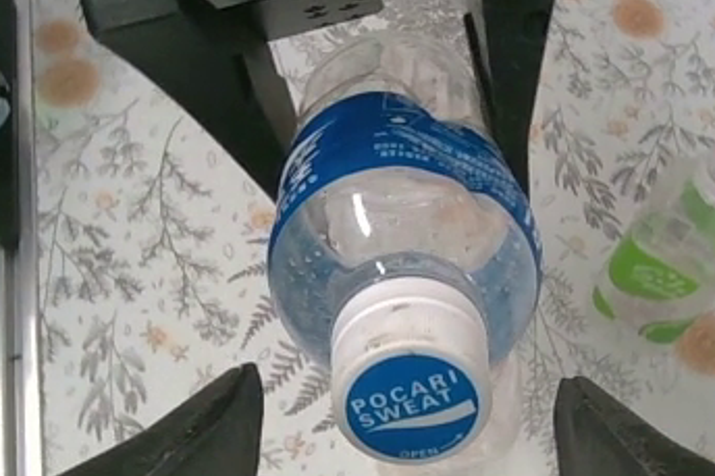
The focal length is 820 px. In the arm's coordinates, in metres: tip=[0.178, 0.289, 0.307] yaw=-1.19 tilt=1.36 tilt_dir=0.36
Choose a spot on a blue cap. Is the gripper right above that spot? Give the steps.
Blue cap: pixel (414, 391)
Where the gripper would land: (408, 392)
Offset right in the picture ≈ 0.001 m
Offset up in the picture ≈ -0.001 m
Picture right, in the arm's axes = (cos(yaw), sin(yaw)) = (cos(-1.19), sin(-1.19)) = (0.372, -0.928)
Picture up, in the arm's axes = (-sin(yaw), cos(yaw)) = (0.928, 0.372)
Move = offset right × picture right + offset up × picture up = 0.001 × (0.372, -0.928) + (-0.001) × (0.928, 0.372) = (-0.001, -0.001) m
New position = tip + move = (0.178, 0.289) + (-0.001, -0.001) = (0.177, 0.288) m
Distance to move = √((-0.001)² + (-0.001)²) = 0.001 m
Lined up (within 0.02 m)? 0.001 < 0.02, so yes
